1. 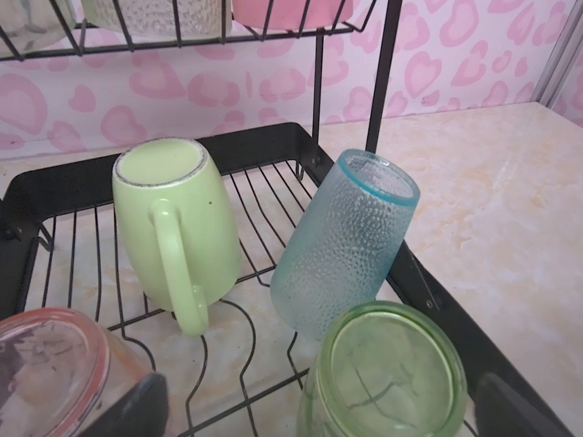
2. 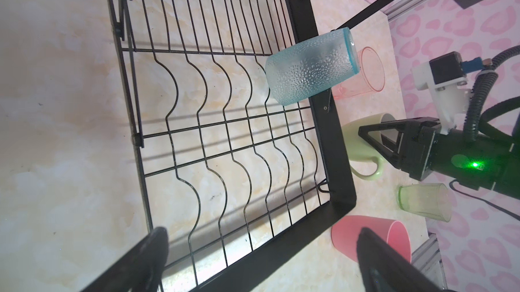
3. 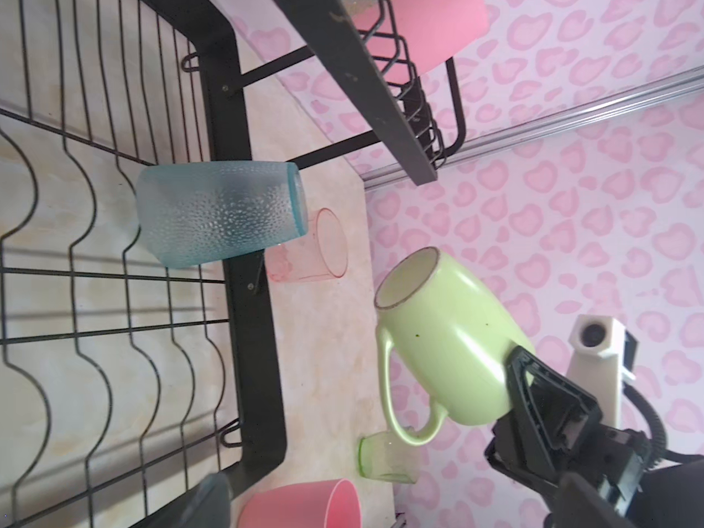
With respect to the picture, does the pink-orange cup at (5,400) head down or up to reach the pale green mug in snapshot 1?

up

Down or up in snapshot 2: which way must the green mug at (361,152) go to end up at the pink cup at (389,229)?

down

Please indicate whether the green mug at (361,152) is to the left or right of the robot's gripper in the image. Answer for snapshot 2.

right

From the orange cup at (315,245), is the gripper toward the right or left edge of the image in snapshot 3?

right

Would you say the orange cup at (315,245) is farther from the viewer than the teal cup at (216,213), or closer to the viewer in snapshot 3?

farther

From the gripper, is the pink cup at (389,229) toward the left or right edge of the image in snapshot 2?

right

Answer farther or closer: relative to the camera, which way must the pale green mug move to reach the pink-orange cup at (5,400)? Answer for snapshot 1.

closer

